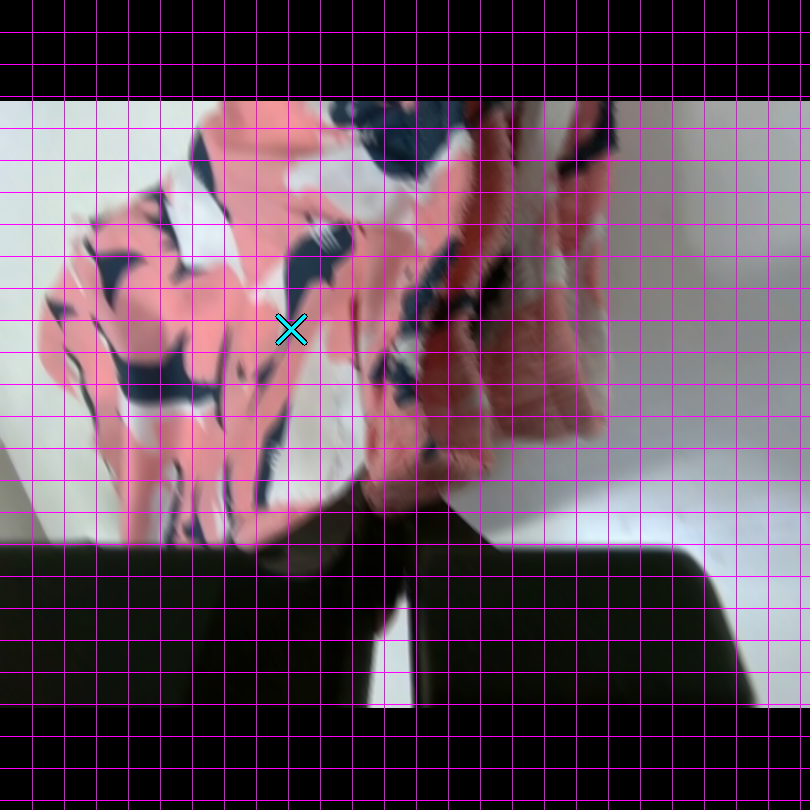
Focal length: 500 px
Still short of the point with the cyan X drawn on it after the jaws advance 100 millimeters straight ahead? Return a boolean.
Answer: false
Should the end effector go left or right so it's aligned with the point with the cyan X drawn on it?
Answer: left
